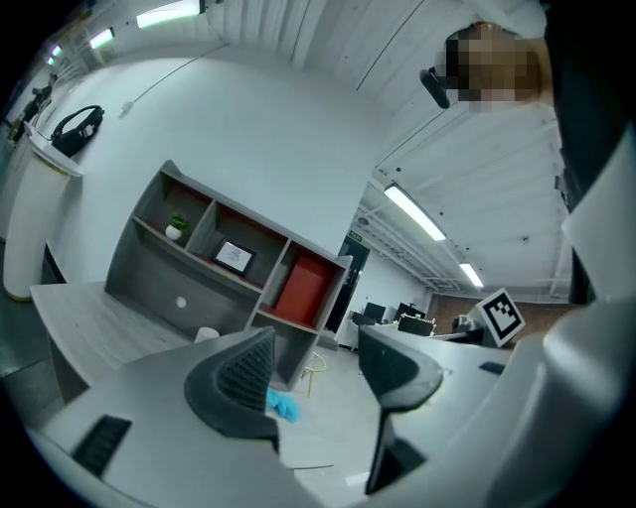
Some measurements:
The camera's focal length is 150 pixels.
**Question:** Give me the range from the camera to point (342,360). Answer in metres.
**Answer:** That's 2.639 metres.

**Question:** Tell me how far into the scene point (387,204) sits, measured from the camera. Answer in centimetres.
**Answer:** 237.5 centimetres from the camera.

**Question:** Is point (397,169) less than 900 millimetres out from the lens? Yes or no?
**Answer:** No.

